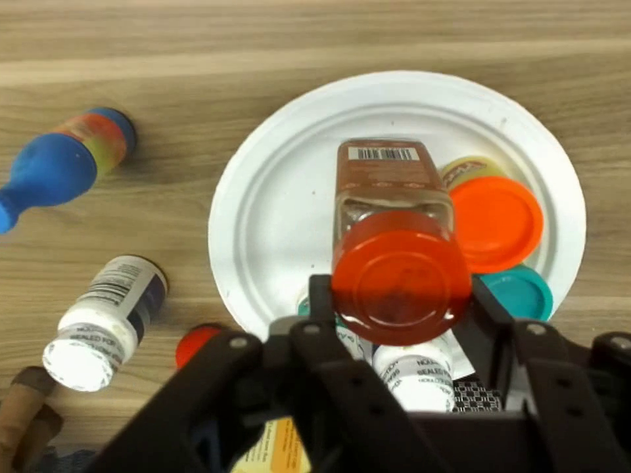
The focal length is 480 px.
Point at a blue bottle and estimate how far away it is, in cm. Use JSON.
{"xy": [76, 153], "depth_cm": 22.8}
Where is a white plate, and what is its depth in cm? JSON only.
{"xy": [429, 107], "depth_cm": 24.9}
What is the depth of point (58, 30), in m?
0.26
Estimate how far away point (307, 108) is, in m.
0.25
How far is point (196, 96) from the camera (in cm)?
27.0
